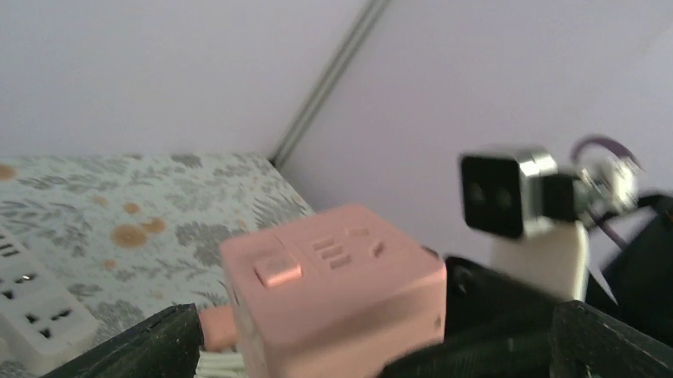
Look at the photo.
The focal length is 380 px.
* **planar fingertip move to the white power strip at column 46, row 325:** left: 286 mm and down: 177 mm
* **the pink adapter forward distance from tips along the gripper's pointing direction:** 18 mm
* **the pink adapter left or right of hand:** left
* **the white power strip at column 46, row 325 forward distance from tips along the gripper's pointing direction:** 170 mm
